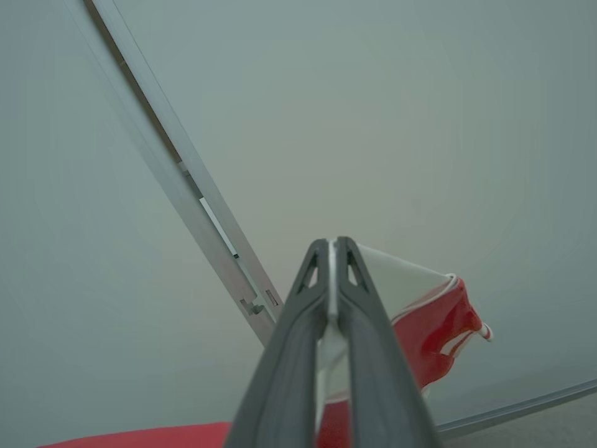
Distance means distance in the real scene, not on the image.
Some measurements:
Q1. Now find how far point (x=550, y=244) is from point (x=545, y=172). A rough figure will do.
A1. Approx. 120 millimeters

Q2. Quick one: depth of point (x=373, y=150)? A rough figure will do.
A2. Approx. 459 millimeters

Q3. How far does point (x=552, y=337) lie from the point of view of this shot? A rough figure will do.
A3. Approx. 502 millimeters

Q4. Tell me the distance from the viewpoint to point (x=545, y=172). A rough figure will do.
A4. Approx. 430 millimeters

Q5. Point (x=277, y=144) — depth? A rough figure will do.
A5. Approx. 477 millimeters

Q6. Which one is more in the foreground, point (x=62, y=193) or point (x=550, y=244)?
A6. Point (x=550, y=244)

